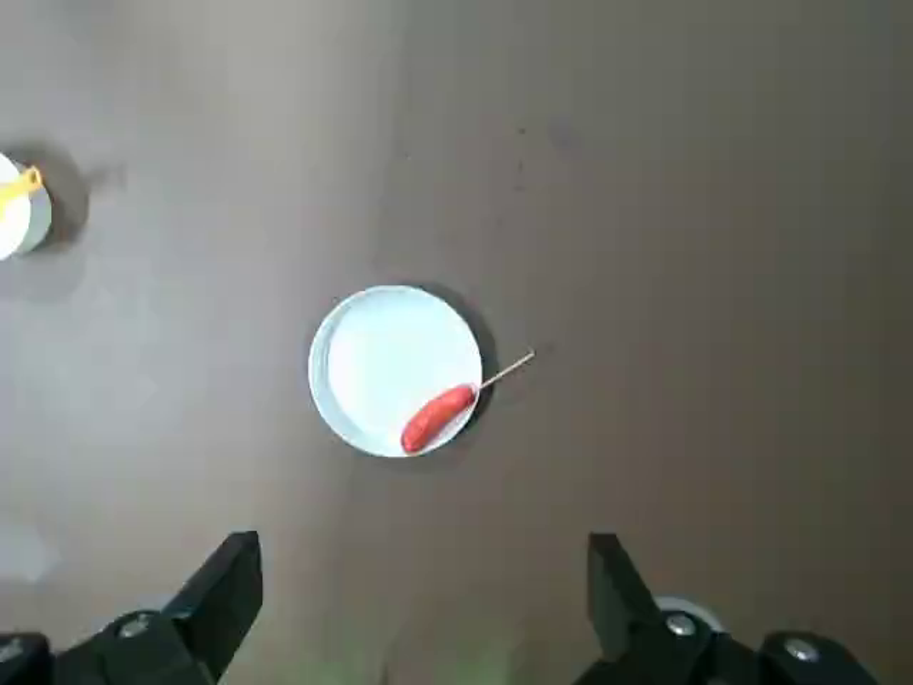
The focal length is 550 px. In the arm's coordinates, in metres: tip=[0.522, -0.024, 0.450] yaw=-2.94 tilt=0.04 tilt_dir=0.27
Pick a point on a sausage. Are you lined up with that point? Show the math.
Sausage: pixel (454, 400)
Spot straight below the gripper: (467, 349)
Gap right in the image ≈ -0.014 m
Gap up in the image ≈ -0.051 m
Image right, in the arm's axes = (cos(yaw), sin(yaw)) = (cos(-2.94), sin(-2.94)) = (-0.980, -0.200)
Image up, in the arm's axes = (-sin(yaw), cos(yaw)) = (0.200, -0.980)
Move = gap right × image right + gap up × image up = -0.014 × (-0.980, -0.200) + (-0.051) × (0.200, -0.980) = (0.004, 0.053) m
Target = tip + move = (0.522, -0.024) + (0.004, 0.053) = (0.526, 0.029) m
Length of the move = √(0.004² + 0.053²) = 0.053 m
Lined up (within 0.02 m)? 0.053 ≥ 0.02, so no
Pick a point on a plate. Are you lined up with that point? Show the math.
Plate: pixel (394, 346)
Spot straight below the gripper: (467, 349)
Gap right in the image ≈ -0.078 m
Gap up in the image ≈ 0.003 m
Image right, in the arm's axes = (cos(yaw), sin(yaw)) = (cos(-2.94), sin(-2.94)) = (-0.980, -0.200)
Image up, in the arm's axes = (-sin(yaw), cos(yaw)) = (0.200, -0.980)
Move = gap right × image right + gap up × image up = -0.078 × (-0.980, -0.200) + 0.003 × (0.200, -0.980) = (0.077, 0.013) m
Target = tip + move = (0.522, -0.024) + (0.077, 0.013) = (0.599, -0.011) m
Length of the move = √(0.077² + 0.013²) = 0.078 m
Lined up (within 0.02 m)? 0.078 ≥ 0.02, so no
